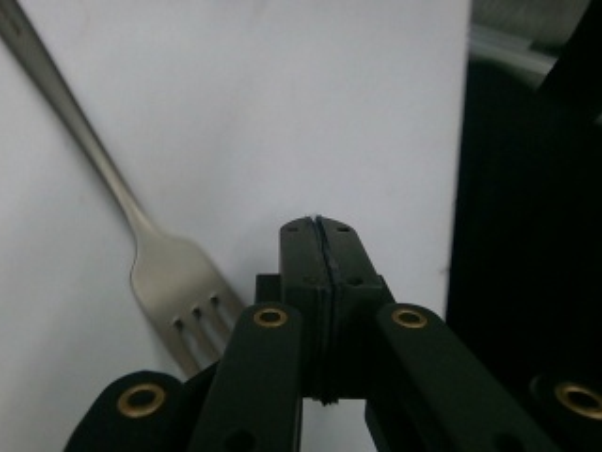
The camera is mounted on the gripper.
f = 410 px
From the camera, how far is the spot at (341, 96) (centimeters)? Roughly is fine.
16 cm.
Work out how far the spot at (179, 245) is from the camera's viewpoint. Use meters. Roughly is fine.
0.12 m.
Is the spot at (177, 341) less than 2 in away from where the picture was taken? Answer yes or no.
No.
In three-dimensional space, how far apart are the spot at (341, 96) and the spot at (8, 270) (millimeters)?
126 mm.
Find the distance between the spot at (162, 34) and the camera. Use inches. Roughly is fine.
6 in.
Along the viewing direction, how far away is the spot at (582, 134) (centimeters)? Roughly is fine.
26 cm.
